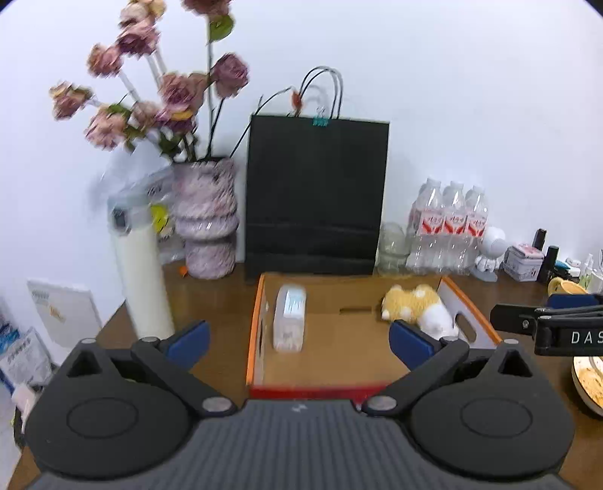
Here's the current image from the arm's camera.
Operator: distance camera the spot at (381, 205)
Give it in inches.
Robot: 19.0 in
Operator: does the spot at (82, 361) sit closer to the lens than the spot at (534, 170) does
True or false?
Robot: true
Operator: How far away from the viewer does the spot at (316, 308) sit? Give it in inches.
Robot: 18.5 in
Operator: Is distance camera to the spot at (391, 100) smaller than 40 in? True or false?
Robot: true
Operator: What's the distance from my viewpoint to the spot at (317, 129)? Give it in inches.
Robot: 18.1 in
Operator: Looking at this photo, what's the depth of the spot at (291, 225)? Give it in inches.
Robot: 20.3 in
